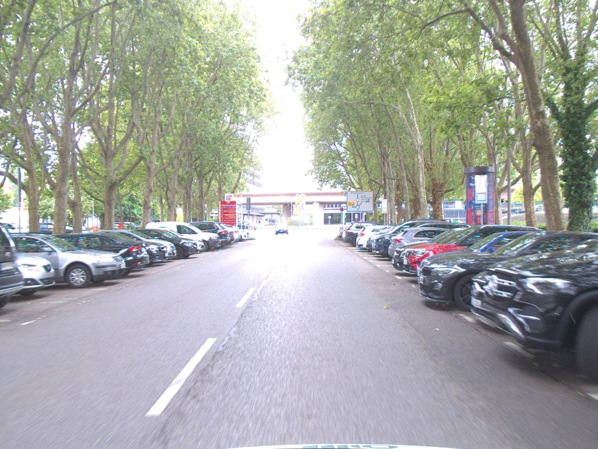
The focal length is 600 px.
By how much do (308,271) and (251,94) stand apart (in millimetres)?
38813

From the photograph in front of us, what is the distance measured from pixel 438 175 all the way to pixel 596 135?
2786 centimetres

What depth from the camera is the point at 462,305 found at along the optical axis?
10882mm

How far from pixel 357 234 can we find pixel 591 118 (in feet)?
53.7

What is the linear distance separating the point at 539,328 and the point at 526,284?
0.48 metres

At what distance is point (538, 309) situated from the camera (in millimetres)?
6086

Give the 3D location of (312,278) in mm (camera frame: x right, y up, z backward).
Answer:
(367, -1428, -16764)

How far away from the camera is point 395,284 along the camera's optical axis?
15097 millimetres

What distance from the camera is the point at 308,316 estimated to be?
996 cm

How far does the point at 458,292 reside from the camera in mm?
10716

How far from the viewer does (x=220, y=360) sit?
6946 millimetres

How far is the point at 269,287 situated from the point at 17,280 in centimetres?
546

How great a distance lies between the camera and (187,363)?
6727 mm

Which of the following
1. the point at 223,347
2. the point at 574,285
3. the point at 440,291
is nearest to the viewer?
the point at 574,285

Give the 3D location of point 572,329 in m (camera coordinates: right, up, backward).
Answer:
(2.90, -1.06, -6.30)

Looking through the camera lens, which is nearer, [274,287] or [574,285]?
[574,285]

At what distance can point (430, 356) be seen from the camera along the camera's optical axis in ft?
23.1

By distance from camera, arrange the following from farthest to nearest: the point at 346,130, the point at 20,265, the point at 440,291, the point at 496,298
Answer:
the point at 346,130 > the point at 20,265 > the point at 440,291 > the point at 496,298

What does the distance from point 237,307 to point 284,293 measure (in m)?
2.28

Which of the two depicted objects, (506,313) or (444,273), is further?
(444,273)

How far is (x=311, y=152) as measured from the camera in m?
65.6

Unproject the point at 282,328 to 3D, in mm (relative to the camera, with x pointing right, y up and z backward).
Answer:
(-243, -1453, -8863)

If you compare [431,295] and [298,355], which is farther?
[431,295]
